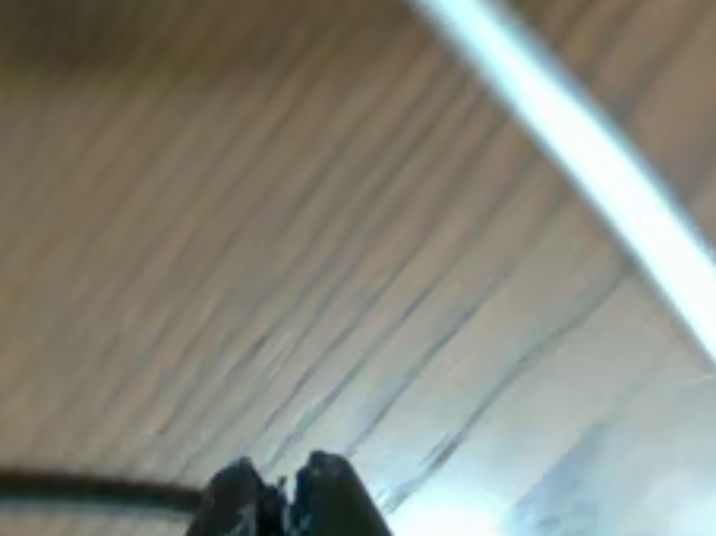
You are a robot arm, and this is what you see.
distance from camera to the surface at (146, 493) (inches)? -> 7.7
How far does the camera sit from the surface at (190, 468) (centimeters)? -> 19.4
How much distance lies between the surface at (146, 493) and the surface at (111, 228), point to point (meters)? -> 0.051
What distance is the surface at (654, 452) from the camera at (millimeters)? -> 194
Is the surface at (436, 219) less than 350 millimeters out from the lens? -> yes
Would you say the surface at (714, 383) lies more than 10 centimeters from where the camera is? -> yes
